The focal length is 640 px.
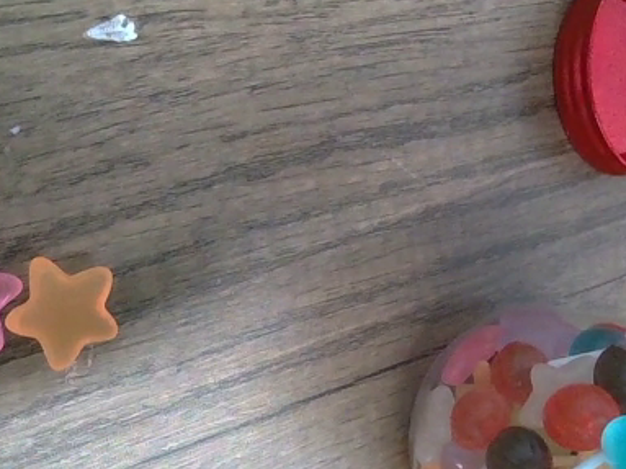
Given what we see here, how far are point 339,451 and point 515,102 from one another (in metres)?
0.110

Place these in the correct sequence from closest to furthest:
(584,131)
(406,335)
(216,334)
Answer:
(216,334) → (406,335) → (584,131)

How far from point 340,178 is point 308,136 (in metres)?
0.014

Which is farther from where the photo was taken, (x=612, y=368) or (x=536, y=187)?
(x=536, y=187)

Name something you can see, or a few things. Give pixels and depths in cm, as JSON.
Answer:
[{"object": "jar", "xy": [569, 448], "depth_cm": 13.4}]

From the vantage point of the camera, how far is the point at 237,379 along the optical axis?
5.89 inches

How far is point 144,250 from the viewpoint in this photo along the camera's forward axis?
13.8cm

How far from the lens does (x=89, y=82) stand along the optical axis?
0.131 m

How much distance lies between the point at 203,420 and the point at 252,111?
0.072 meters

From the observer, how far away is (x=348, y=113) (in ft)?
0.534

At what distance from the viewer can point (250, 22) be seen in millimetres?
149

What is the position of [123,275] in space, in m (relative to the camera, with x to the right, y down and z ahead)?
(-0.041, 0.009, 0.135)

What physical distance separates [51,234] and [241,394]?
0.188 ft

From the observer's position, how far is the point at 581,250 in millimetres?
208

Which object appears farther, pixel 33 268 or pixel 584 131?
pixel 584 131

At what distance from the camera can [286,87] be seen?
0.154m

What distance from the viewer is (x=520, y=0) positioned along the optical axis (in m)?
0.190

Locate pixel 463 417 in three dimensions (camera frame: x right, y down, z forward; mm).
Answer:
(37, 45, 156)
